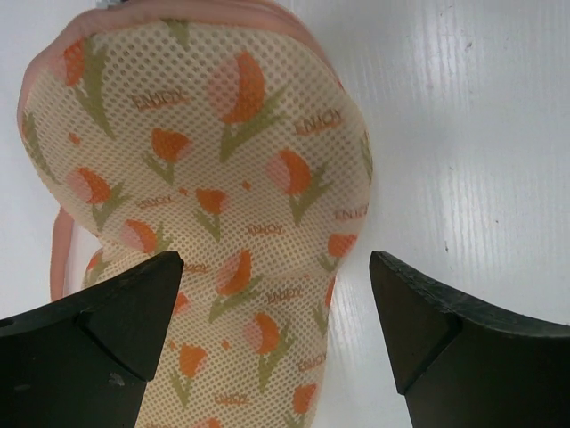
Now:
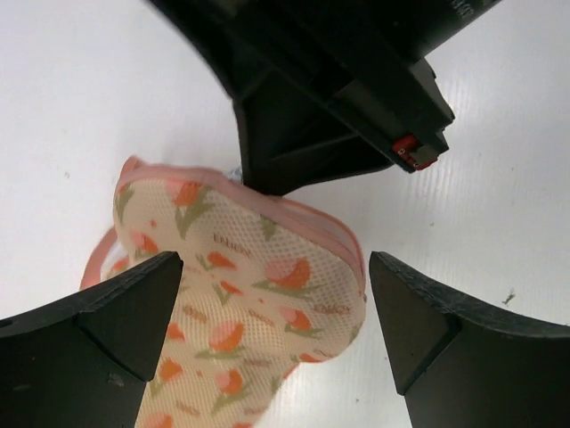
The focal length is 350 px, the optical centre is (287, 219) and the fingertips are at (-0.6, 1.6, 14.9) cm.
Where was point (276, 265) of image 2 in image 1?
[218, 84]
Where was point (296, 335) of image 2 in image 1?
[307, 212]
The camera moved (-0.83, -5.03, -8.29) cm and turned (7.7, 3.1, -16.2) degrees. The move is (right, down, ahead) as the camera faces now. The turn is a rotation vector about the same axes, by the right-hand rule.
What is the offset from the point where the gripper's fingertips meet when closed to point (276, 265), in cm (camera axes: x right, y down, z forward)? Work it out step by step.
Match in image 1: (218, 84)
Lens distortion: small
Without the rotation = (218, 84) rotated by (-7.7, -3.1, 16.2) degrees = (235, 118)
Shift in y = 118 - 265 = -147 px
Pixels from centre = 118 - 219 = -101 px
Depth = (focal length × move down - pixels from centre × move ahead) / shift = (350 × (-5.03) - (-101) × (-8.29)) / (-147) = (-1760.5 - 837.29) / (-147) = -2597.79 / (-147) = 17.7 cm
Right of the camera = (x - centre x) × depth / focal length = (276 - 287) × 17.7 / 350 = -0.6 cm
Down from the camera = (y - centre y) × depth / focal length = (265 - 219) × 17.7 / 350 = 2.3 cm
Offset = (right, down, depth) - fingertips = (-0.6, 2.3, 17.7) - (-0.6, 1.6, 14.9) = (0.0, 0.7, 2.8) cm
Between the fingers? no
